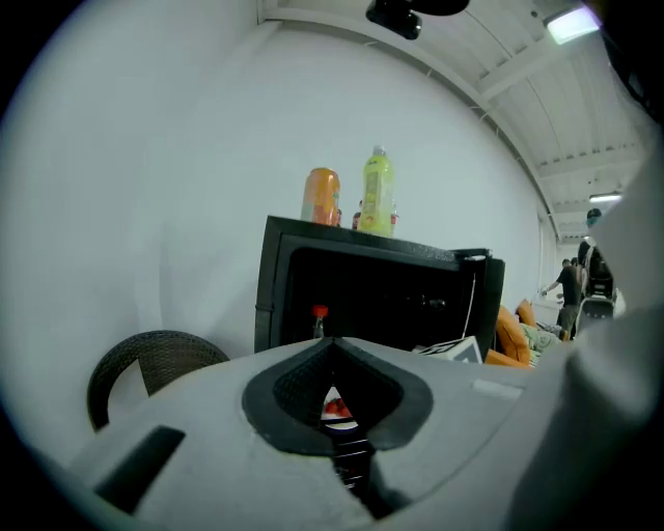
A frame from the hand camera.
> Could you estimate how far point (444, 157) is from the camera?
Roughly 0.734 m from the viewpoint.
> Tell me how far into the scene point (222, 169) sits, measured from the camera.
Close to 0.478 m.
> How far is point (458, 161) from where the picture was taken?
Around 0.765 m.
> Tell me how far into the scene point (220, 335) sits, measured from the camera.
The camera is 0.502 m from point (220, 335).
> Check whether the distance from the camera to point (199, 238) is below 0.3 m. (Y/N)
N
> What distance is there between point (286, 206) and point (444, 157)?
0.987 m
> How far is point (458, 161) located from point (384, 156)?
roughly 0.989 m
